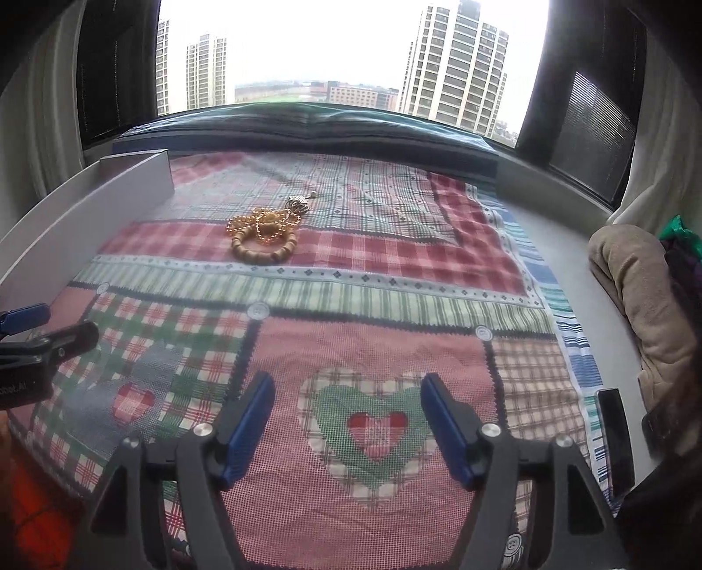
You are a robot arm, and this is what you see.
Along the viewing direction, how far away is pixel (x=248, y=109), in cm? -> 52.5 cm
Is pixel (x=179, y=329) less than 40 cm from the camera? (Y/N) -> Y
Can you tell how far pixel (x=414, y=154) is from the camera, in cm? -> 57.1 cm
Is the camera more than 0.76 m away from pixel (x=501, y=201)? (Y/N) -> N
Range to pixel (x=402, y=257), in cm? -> 34.8 cm
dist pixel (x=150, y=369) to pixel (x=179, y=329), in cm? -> 5.2 cm
